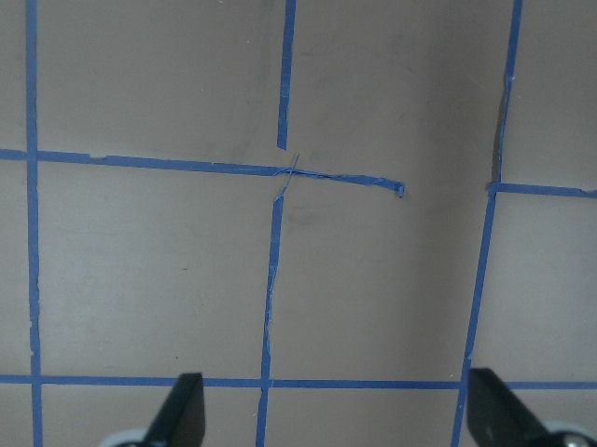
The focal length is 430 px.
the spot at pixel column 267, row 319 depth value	48 cm
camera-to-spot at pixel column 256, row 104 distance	44 cm
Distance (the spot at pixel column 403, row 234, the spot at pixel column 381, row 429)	24 cm
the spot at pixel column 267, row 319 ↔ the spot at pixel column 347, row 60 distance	29 cm
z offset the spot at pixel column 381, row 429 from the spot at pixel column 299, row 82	7 cm
